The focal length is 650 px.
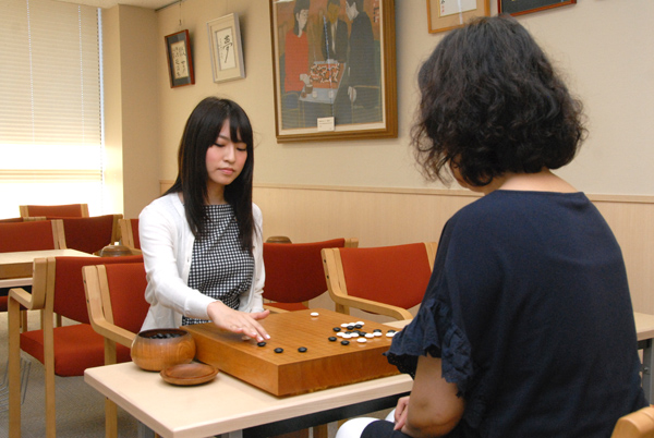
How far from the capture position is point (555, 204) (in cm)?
97

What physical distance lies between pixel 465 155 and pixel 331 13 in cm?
348

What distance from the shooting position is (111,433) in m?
2.14

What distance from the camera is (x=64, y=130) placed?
6605 mm

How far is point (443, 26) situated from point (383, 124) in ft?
2.29

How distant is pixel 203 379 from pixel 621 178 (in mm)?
2232

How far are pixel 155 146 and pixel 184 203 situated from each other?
496 centimetres

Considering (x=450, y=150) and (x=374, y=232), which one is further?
(x=374, y=232)

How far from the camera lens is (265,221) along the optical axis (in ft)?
17.3

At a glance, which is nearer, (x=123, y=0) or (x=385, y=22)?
(x=385, y=22)

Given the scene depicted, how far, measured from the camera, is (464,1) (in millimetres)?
3379

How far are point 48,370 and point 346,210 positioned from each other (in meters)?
2.35

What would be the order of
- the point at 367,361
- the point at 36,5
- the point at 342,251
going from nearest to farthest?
the point at 367,361, the point at 342,251, the point at 36,5

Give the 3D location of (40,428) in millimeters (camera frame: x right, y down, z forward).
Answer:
(-1335, 979, 3053)

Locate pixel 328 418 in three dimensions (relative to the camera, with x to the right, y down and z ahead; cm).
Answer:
(0, 38, 125)

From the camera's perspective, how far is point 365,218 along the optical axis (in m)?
4.22

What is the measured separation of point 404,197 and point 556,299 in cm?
302

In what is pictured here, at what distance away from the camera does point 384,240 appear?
4090 millimetres

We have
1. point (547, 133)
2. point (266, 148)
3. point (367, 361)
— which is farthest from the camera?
point (266, 148)

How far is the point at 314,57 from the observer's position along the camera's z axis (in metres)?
4.45

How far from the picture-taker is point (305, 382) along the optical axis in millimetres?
1222

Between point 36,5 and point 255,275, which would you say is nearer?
point 255,275

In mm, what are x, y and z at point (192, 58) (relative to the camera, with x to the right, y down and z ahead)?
(-1239, -1480, 6023)
